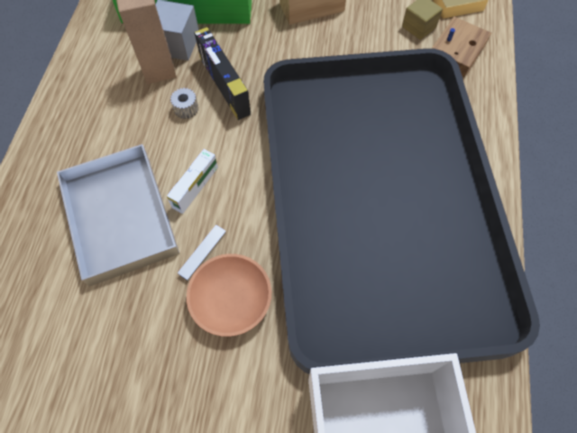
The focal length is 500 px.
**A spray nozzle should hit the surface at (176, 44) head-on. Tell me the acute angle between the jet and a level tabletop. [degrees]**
0°.

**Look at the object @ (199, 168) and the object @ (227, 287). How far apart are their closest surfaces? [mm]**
71mm.

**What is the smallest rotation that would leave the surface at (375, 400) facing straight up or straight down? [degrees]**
0°.

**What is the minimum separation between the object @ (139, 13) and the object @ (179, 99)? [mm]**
37mm.

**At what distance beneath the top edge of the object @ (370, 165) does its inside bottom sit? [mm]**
24mm.

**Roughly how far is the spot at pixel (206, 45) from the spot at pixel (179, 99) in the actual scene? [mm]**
72mm.

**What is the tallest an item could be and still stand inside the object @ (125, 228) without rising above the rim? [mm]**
19mm.

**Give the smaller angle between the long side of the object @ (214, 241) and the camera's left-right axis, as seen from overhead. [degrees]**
56°.

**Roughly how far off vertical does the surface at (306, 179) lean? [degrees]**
90°.

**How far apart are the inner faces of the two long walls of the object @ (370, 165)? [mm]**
220mm.

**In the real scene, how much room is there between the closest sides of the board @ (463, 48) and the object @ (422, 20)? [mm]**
14mm.

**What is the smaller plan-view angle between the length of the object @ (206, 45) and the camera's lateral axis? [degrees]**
62°.

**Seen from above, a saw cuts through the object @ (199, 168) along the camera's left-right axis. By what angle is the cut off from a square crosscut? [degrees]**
31°.

